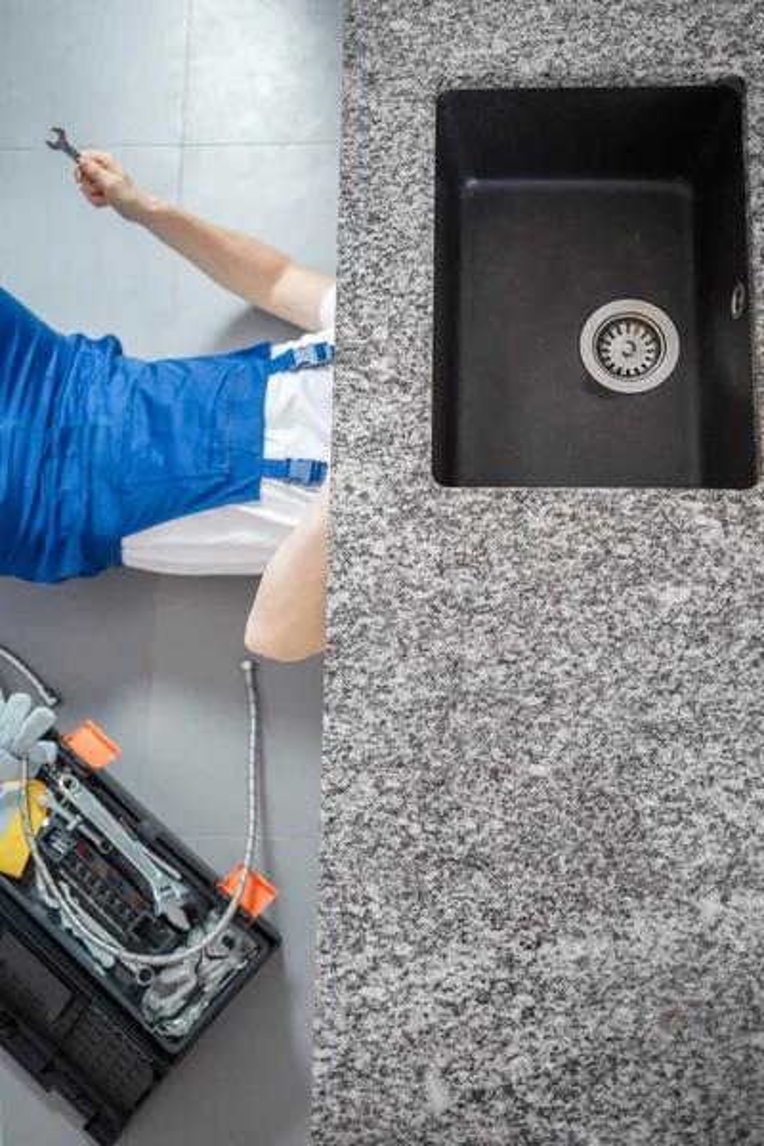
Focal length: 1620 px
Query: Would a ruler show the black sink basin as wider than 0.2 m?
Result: yes
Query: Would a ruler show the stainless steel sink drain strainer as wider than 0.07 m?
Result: yes
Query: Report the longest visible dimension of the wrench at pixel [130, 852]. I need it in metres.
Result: around 0.29 m
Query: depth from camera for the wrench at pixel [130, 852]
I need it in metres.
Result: around 2.39 m
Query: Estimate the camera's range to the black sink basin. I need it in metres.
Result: around 1.85 m
